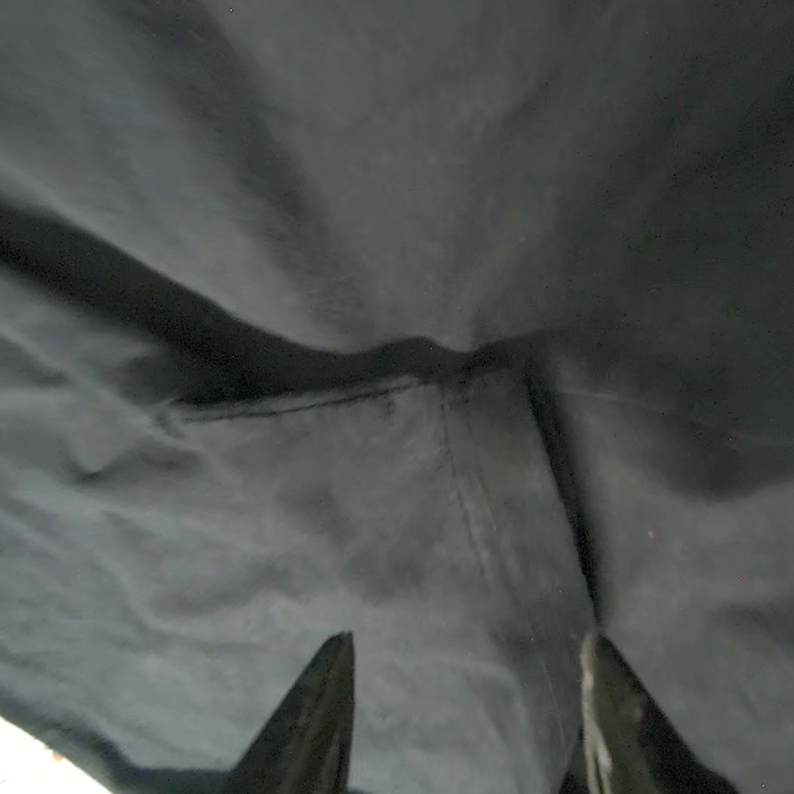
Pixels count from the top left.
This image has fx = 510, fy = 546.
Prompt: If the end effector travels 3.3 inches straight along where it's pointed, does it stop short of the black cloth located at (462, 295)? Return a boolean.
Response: False

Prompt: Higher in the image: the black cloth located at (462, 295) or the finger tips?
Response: The black cloth located at (462, 295)

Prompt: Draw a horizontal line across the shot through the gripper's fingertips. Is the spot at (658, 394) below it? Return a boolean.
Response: False

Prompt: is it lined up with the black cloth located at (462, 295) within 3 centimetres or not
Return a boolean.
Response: False

